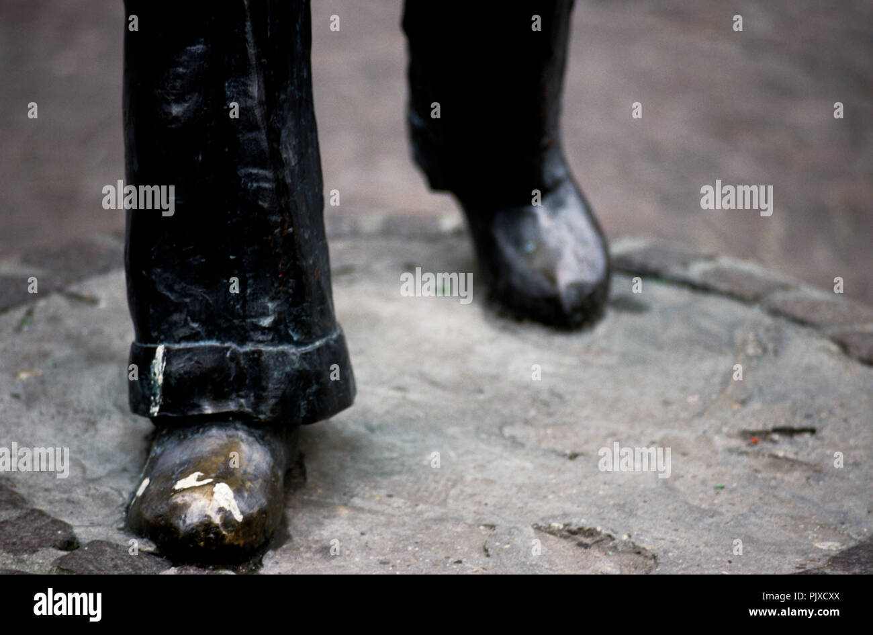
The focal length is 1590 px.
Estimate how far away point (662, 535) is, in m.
1.177
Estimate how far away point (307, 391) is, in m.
1.180
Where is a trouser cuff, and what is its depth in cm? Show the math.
Location: (242, 380)
Edge pixels: (130, 382), (354, 380)
Span in the image = √((354 - 130)² + (382 - 380)²) = 224 px
Real span ≈ 16.5 cm
Depth = focal length × real span / span in the image = 1590 × 16.5 / 224 = 117.1 cm
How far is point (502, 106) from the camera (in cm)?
149.7
